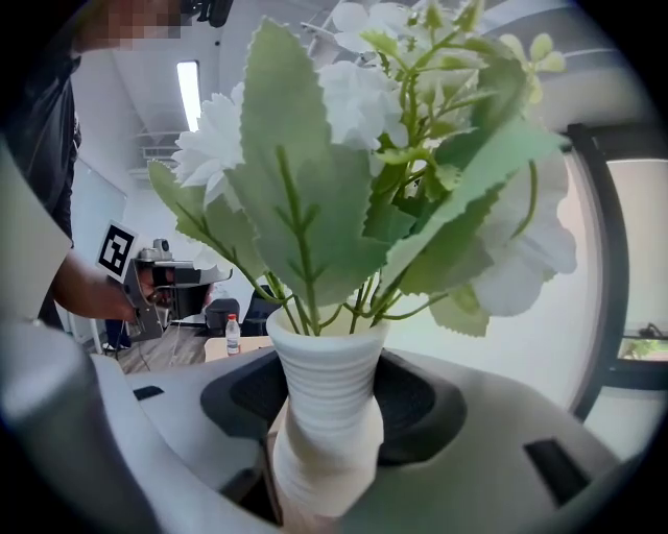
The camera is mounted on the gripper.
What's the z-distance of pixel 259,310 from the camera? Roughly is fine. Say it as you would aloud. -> One hundred sixty-six centimetres
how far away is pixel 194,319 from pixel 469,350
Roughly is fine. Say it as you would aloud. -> Three hundred forty-five centimetres
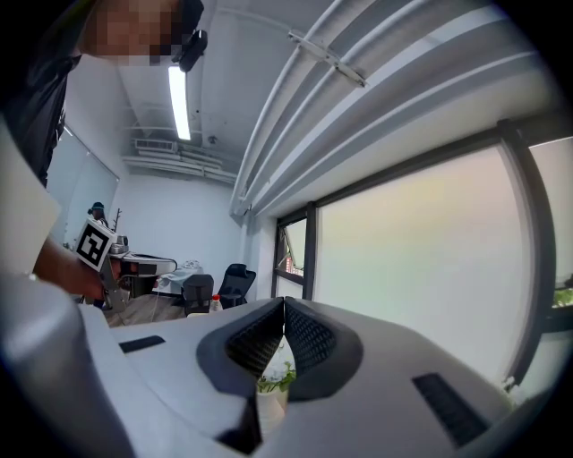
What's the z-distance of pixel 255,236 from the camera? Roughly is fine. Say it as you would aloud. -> Two hundred thirty-five centimetres
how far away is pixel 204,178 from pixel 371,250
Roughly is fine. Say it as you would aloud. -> Three hundred twenty-four centimetres
